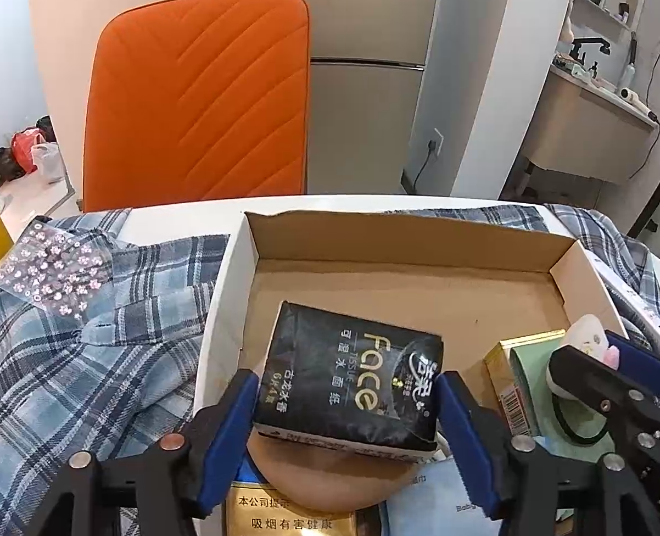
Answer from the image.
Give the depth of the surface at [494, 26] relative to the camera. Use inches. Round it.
29 in

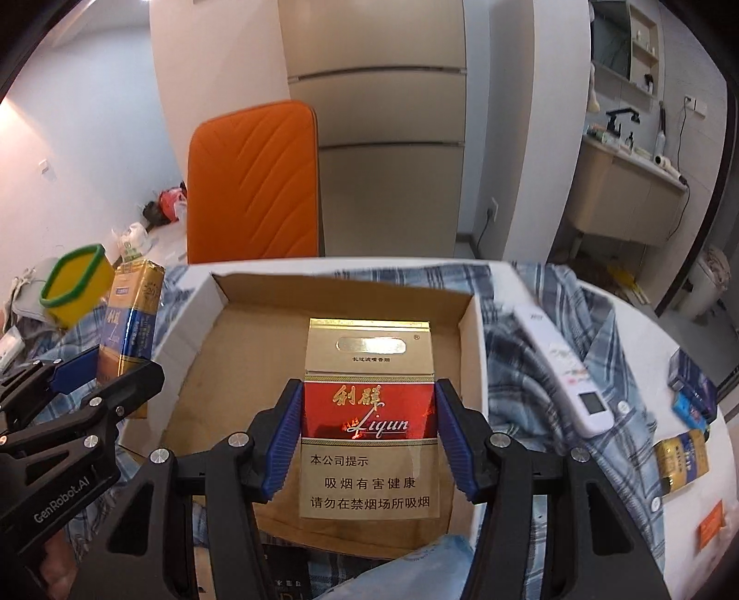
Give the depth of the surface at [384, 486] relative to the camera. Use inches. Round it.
4 in

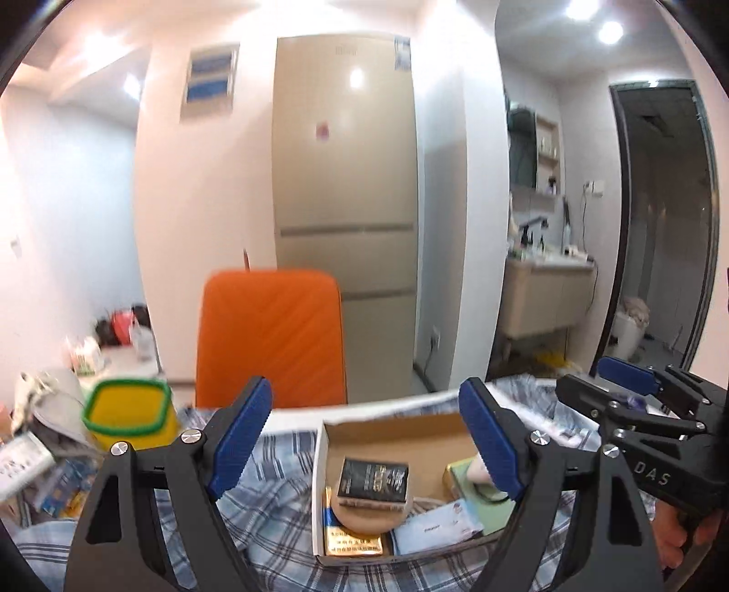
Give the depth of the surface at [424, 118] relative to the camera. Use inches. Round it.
51 in

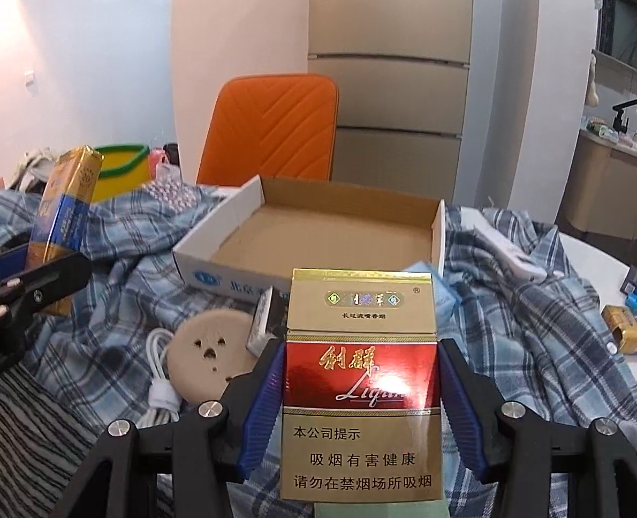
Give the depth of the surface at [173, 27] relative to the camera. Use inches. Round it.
53 in

